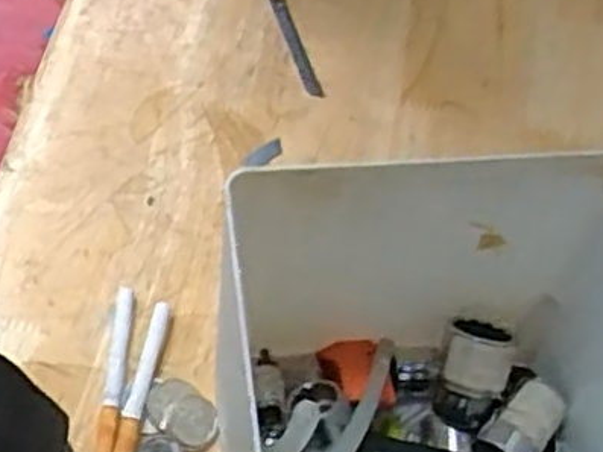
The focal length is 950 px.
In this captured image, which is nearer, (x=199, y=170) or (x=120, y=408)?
(x=120, y=408)

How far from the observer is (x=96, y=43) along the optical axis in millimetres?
541

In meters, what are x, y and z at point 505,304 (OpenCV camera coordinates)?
(0.084, 0.032, 0.413)

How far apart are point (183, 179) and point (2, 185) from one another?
0.309 feet

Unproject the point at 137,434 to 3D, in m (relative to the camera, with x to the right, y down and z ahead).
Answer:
(-0.073, 0.092, 0.415)

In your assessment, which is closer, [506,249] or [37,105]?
[506,249]

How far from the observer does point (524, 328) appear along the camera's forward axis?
0.426 m

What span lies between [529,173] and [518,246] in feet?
0.157

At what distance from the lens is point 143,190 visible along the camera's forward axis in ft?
1.609

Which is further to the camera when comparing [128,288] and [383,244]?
[128,288]

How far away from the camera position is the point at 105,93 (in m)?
0.522

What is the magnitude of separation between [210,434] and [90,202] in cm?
13.9

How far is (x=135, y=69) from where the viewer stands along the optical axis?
534 millimetres

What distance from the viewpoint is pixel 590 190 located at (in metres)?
0.351

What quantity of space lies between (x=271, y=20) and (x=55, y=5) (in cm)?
48.6

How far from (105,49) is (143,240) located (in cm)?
13.3

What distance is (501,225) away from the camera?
363mm

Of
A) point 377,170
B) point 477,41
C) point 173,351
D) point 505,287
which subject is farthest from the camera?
point 477,41

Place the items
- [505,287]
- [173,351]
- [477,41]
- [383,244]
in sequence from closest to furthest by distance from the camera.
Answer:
[383,244] < [505,287] < [173,351] < [477,41]

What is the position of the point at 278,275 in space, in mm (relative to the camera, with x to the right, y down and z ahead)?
(-10, 19, 376)

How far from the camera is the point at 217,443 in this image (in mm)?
424

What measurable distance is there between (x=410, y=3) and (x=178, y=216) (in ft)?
0.678

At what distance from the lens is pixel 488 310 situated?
16.39 inches
